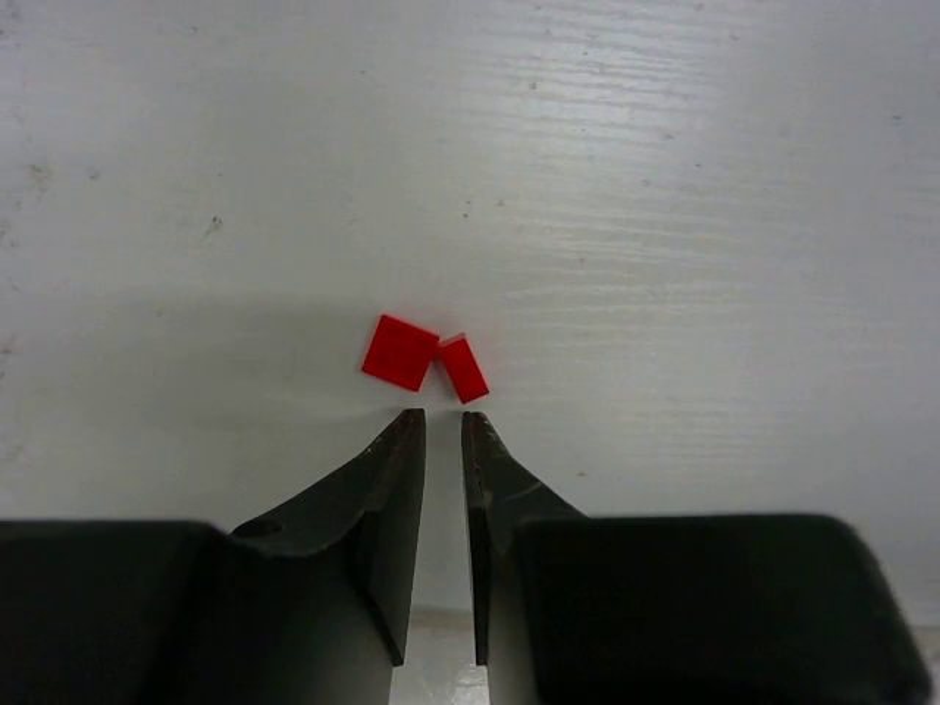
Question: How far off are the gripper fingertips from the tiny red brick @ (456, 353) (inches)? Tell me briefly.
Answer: The distance from the fingertips to the tiny red brick @ (456, 353) is 0.7 inches.

